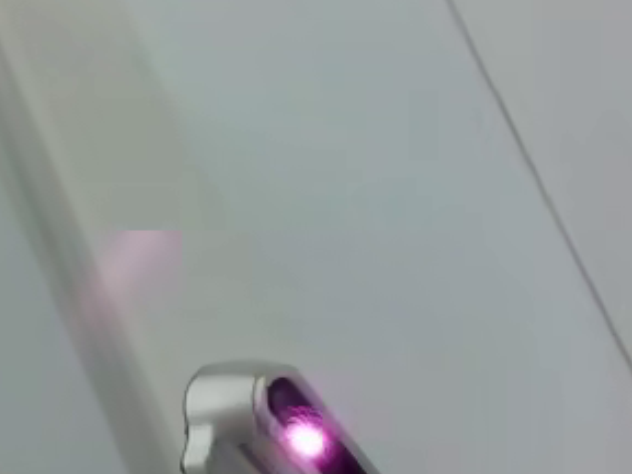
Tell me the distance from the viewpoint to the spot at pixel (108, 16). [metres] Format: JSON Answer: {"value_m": 1.108}
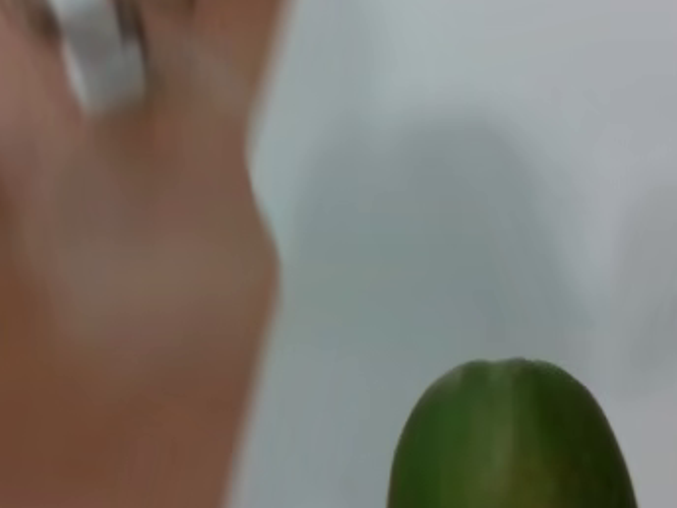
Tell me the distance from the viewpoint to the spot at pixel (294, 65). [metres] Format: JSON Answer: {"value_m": 0.431}
